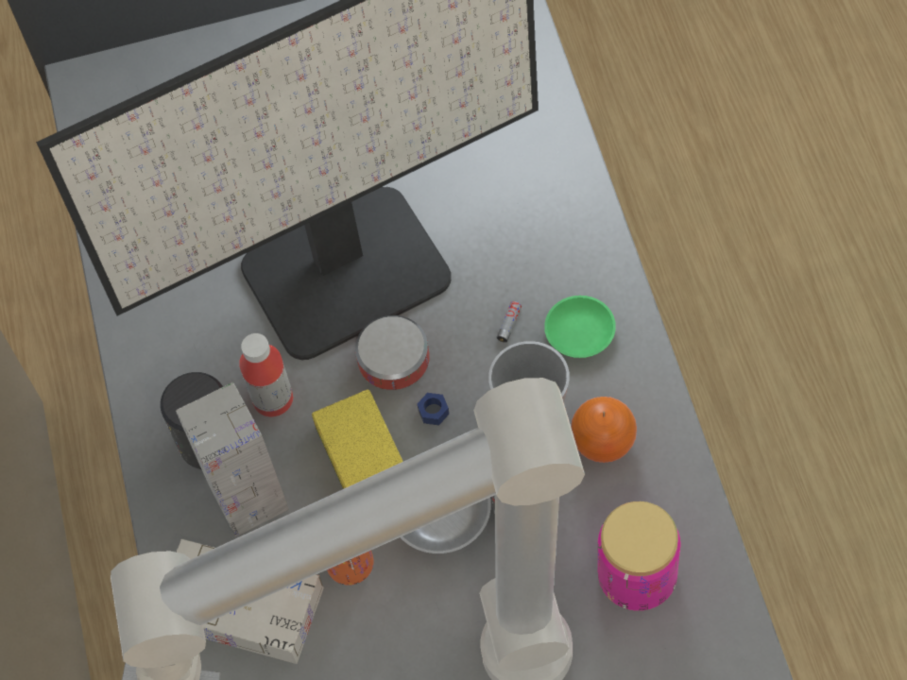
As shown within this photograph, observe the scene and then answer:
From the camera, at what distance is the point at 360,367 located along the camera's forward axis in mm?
2179

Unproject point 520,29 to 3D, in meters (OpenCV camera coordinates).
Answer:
(0.072, -0.337, 2.035)

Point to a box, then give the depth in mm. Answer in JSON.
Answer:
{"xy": [233, 458], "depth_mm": 1961}

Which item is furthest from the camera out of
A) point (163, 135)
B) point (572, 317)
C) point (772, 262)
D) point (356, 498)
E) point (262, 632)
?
point (772, 262)

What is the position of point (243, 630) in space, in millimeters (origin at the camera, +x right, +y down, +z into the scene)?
(-226, 313, 2016)

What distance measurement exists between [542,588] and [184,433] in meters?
0.488

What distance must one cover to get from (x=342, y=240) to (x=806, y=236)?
1305 millimetres

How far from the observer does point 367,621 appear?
205.4 centimetres

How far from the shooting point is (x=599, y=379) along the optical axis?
7.140 ft

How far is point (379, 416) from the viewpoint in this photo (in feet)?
6.993

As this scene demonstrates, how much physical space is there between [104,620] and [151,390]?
0.933 metres

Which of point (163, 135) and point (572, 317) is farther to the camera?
point (572, 317)

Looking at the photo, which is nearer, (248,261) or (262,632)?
(262,632)

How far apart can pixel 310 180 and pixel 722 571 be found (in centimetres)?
62.4

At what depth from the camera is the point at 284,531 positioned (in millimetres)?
1620

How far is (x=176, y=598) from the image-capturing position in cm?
165.4

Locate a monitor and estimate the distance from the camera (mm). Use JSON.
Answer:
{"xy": [298, 161], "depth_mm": 2024}

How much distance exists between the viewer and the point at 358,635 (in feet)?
6.717

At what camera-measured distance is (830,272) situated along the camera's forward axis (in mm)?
3243
